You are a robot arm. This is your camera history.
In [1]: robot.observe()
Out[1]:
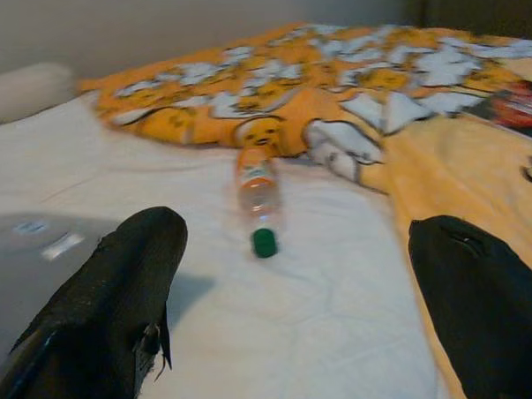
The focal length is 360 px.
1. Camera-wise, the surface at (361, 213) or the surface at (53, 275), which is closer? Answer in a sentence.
From the camera's viewpoint, the closer of the surface at (361, 213) and the surface at (53, 275) is the surface at (53, 275).
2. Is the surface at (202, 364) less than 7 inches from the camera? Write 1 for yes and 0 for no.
0
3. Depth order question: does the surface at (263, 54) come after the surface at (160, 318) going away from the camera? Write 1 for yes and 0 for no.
1
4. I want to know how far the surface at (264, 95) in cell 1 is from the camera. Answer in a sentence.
The photo places the surface at (264, 95) in cell 1 at a depth of 30.8 inches.
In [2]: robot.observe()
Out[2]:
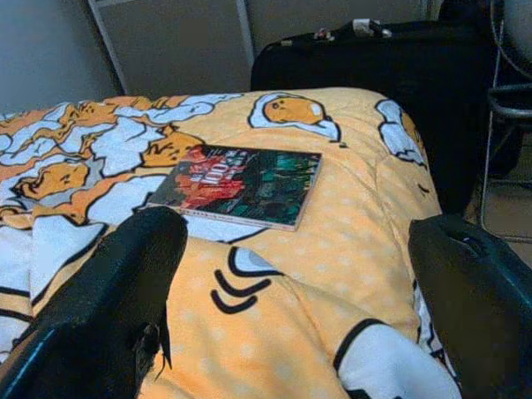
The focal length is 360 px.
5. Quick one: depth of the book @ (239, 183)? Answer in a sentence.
From the lens, the book @ (239, 183) is about 18.5 inches away.
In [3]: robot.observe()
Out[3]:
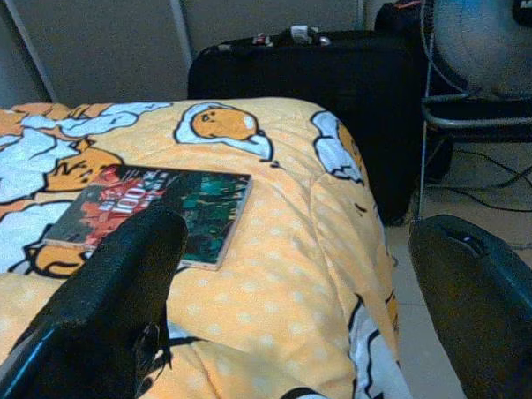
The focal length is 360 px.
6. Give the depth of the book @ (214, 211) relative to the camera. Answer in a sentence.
The range from the camera to the book @ (214, 211) is 15.8 inches.
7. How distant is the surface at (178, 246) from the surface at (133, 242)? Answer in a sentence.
Measured point to point, the surface at (133, 242) and the surface at (178, 246) are 0.9 inches apart.
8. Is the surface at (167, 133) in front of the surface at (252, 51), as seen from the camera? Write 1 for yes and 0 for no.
1
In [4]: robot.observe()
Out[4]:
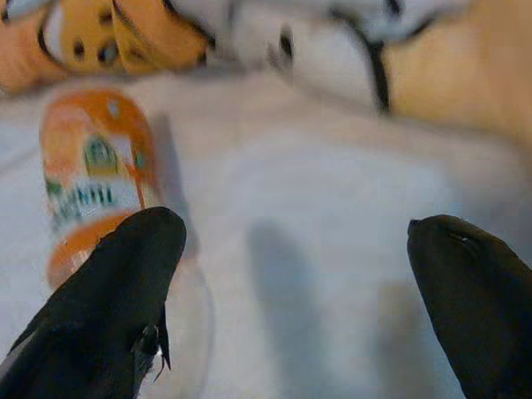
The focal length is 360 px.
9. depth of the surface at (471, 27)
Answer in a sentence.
Along the camera's viewing axis, the surface at (471, 27) is 4.5 inches out.
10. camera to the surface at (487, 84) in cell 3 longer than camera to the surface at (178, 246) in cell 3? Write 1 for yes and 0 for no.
1
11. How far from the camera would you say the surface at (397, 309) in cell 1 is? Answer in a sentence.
The z-distance from the camera to the surface at (397, 309) in cell 1 is 13.1 inches.
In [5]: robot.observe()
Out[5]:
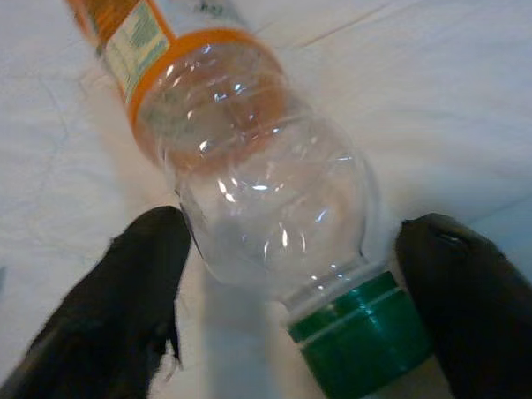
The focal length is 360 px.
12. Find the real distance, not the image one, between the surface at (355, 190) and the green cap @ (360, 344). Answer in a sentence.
A straight line from the surface at (355, 190) to the green cap @ (360, 344) would be 1.5 inches long.
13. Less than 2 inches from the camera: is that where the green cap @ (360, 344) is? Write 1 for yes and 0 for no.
0
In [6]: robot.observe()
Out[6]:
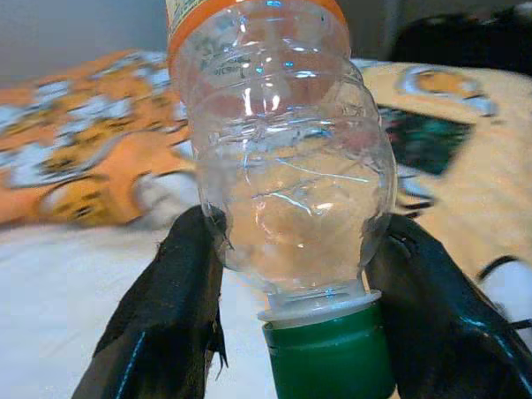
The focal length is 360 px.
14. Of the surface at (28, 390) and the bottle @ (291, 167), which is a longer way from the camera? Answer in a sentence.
Of the surface at (28, 390) and the bottle @ (291, 167), the more distant from the viewpoint is the surface at (28, 390).
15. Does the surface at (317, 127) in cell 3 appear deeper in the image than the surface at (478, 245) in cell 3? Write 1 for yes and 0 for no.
1
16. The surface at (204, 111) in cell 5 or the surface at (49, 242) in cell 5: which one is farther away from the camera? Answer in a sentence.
Seen from the camera, of the surface at (204, 111) in cell 5 and the surface at (49, 242) in cell 5 the further one is the surface at (49, 242) in cell 5.
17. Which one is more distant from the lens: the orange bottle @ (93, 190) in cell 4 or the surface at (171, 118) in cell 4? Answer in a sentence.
Of the orange bottle @ (93, 190) in cell 4 and the surface at (171, 118) in cell 4, the more distant from the viewpoint is the surface at (171, 118) in cell 4.
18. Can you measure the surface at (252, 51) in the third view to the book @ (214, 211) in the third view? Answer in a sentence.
A straight line from the surface at (252, 51) in the third view to the book @ (214, 211) in the third view would be 29.0 inches long.
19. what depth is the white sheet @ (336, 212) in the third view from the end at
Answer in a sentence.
Looking through the camera, the white sheet @ (336, 212) in the third view from the end is about 5.6 inches away.
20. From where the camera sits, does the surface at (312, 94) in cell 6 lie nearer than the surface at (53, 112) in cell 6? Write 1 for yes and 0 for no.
1
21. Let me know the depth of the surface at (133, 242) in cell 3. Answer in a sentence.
The camera sees the surface at (133, 242) in cell 3 at a depth of 3.0 inches.
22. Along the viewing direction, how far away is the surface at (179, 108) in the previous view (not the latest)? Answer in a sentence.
Looking through the camera, the surface at (179, 108) in the previous view (not the latest) is about 4.2 inches away.
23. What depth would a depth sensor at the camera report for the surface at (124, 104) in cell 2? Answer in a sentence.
The camera depth at the surface at (124, 104) in cell 2 is 33.5 inches.
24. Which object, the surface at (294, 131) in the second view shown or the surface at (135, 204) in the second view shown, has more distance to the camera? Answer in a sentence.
Comparing how far the surface at (294, 131) in the second view shown and the surface at (135, 204) in the second view shown are from the camera, the farther is the surface at (294, 131) in the second view shown.
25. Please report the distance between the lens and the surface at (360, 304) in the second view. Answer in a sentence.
The distance between the camera and the surface at (360, 304) in the second view comes out to 12.4 inches.
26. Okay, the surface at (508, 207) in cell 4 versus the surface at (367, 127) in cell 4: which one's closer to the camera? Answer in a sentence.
Comparing how far the surface at (508, 207) in cell 4 and the surface at (367, 127) in cell 4 are from the camera, the nearer is the surface at (508, 207) in cell 4.
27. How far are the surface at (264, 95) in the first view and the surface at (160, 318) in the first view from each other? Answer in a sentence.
The real-world distance between the surface at (264, 95) in the first view and the surface at (160, 318) in the first view is approximately 29.2 inches.
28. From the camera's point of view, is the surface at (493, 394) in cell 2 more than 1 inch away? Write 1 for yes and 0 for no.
1
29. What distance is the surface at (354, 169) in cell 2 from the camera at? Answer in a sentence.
The camera depth at the surface at (354, 169) in cell 2 is 18.6 inches.
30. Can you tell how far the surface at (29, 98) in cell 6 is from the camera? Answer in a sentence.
Looking through the camera, the surface at (29, 98) in cell 6 is about 35.3 inches away.
